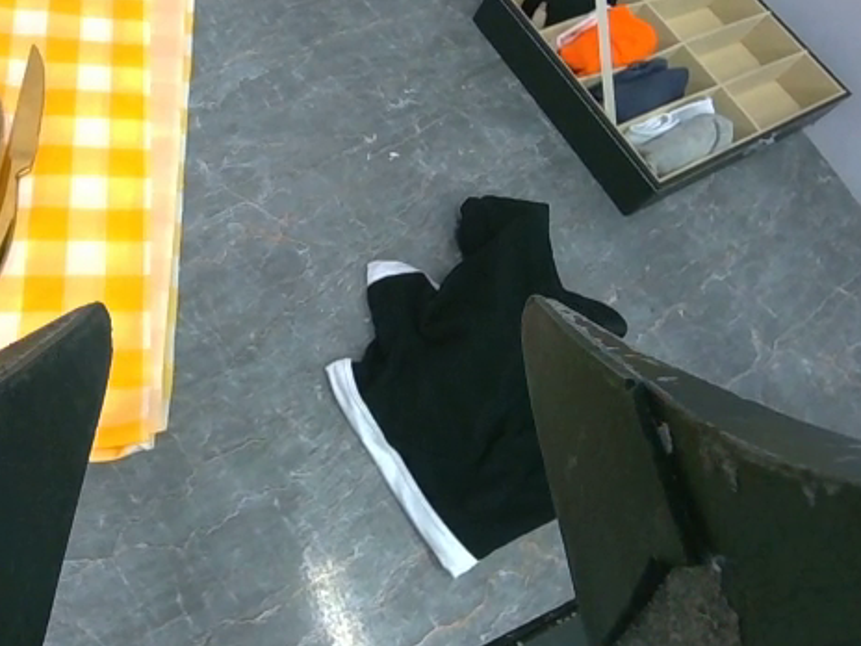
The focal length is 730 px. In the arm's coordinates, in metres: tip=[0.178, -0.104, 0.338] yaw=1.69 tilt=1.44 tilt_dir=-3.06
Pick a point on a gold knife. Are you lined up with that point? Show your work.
Gold knife: at (26, 123)
Where the gripper would land, going straight down: (172, 553)
Error right in the image ≈ -0.136 m
Error up in the image ≈ 0.282 m
Image right, in the arm's axes = (cos(yaw), sin(yaw)) = (cos(1.69), sin(1.69)) = (-0.119, 0.993)
Image up, in the arm's axes = (-sin(yaw), cos(yaw)) = (-0.993, -0.119)
Move = error right · image right + error up · image up = -0.136 · (-0.119, 0.993) + 0.282 · (-0.993, -0.119) = (-0.264, -0.169) m
New position = tip + move = (0.178, -0.104) + (-0.264, -0.169) = (-0.086, -0.273) m
Distance to move = √((-0.264)² + (-0.169)²) = 0.313 m
Lined up (within 0.02 m)? 0.313 ≥ 0.02, so no
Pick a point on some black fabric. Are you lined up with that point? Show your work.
Black fabric: at (438, 375)
Where the gripper would land, going straight down: (172, 553)
Error right in the image ≈ 0.164 m
Error up in the image ≈ 0.112 m
Image right, in the arm's axes = (cos(yaw), sin(yaw)) = (cos(1.69), sin(1.69)) = (-0.119, 0.993)
Image up, in the arm's axes = (-sin(yaw), cos(yaw)) = (-0.993, -0.119)
Move = error right · image right + error up · image up = 0.164 · (-0.119, 0.993) + 0.112 · (-0.993, -0.119) = (-0.131, 0.150) m
New position = tip + move = (0.178, -0.104) + (-0.131, 0.150) = (0.047, 0.046) m
Distance to move = √((-0.131)² + 0.150²) = 0.199 m
Lined up (within 0.02 m)? 0.199 ≥ 0.02, so no
